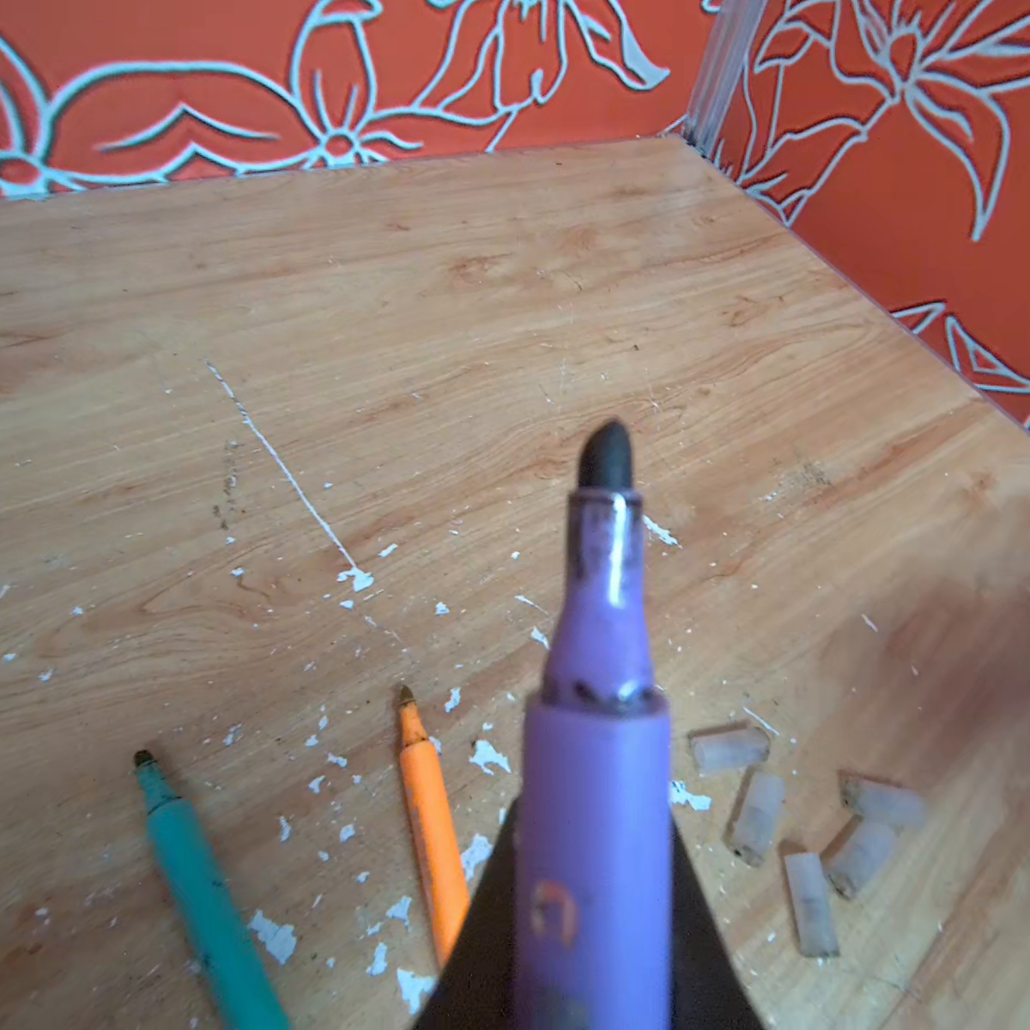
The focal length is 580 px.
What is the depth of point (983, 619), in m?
0.375
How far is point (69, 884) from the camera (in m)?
0.210
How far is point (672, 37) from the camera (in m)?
0.651
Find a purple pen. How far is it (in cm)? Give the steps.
Location: (598, 625)
Edges: (524, 724), (670, 726)
Span in pixels = √((670 - 524)² + (726 - 724)²) = 146 px
True span ≈ 1.4 cm
Distance from the camera = focal length · true span / span in pixels = 580 · 1.4 / 146 = 5.6 cm
